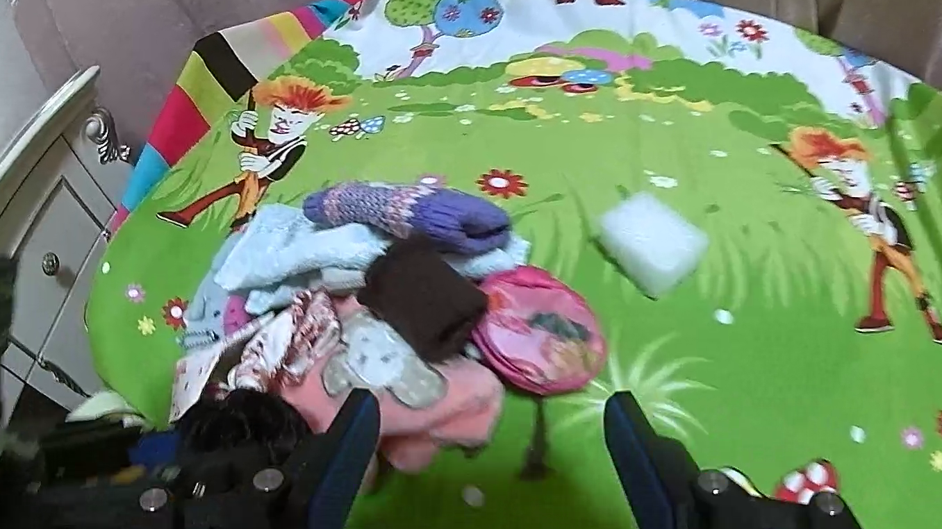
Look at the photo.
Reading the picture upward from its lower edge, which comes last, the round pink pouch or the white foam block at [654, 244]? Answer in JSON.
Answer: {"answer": "the white foam block"}
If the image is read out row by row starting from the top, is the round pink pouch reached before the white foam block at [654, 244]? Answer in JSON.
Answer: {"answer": "no"}
